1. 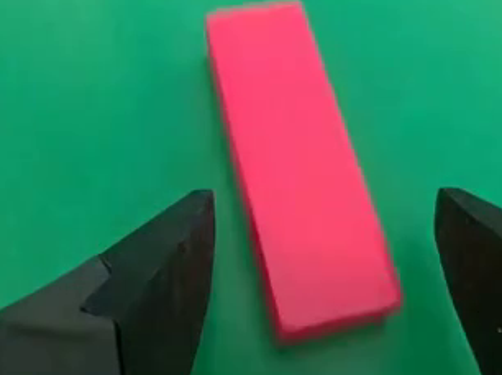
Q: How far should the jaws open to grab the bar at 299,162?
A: It's about 26 mm across.
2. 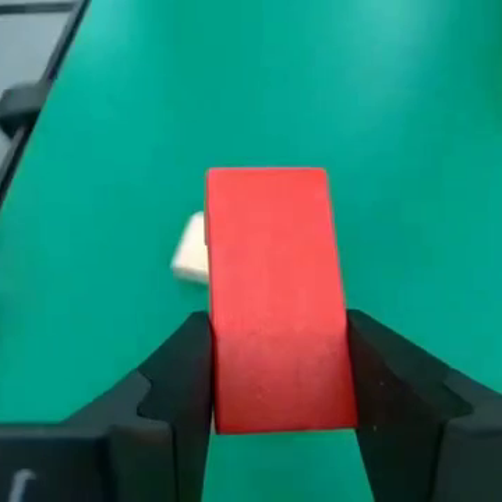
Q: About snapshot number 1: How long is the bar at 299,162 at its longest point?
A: Somewhere around 79 mm.
